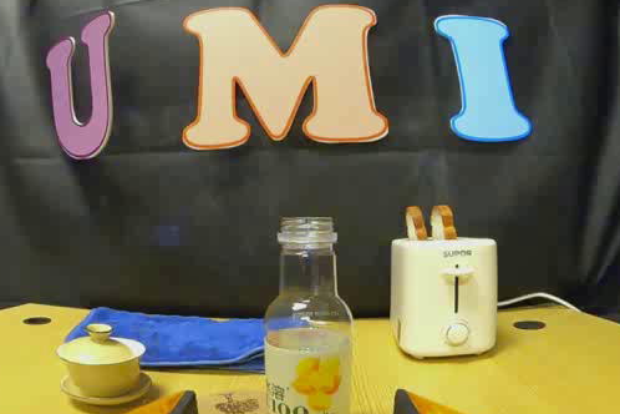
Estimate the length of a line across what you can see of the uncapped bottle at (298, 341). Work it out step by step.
Actual size ≈ 5.6 cm
Endpoints: (265, 341), (351, 341)
Apparent size = 351 − 265 = 86 px
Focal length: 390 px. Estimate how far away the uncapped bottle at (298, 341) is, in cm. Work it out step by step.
Distance = focal length × actual size / apparent size = 390 × 5.6 / 86 = 25.4 cm
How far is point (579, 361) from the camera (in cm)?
37.6
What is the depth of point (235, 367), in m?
0.446
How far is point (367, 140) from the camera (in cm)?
68.5
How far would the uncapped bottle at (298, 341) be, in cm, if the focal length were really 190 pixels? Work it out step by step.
Distance = focal length × actual size / apparent size = 190 × 5.6 / 86 = 12.4 cm
